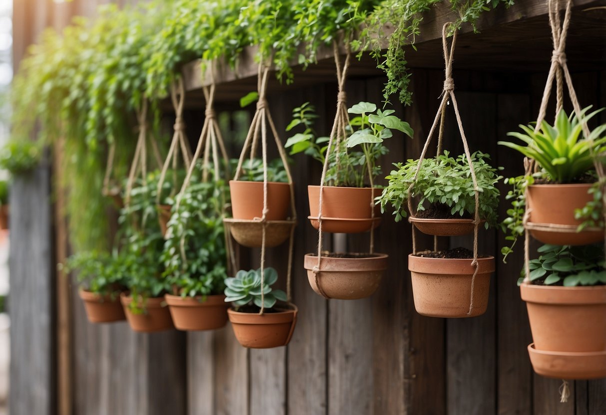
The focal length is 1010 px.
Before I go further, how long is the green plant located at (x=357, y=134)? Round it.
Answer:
Approx. 1 ft
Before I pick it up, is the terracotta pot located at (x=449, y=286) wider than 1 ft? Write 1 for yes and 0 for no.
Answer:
0
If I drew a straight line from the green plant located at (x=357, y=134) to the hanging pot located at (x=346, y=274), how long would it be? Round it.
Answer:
Approx. 1 ft
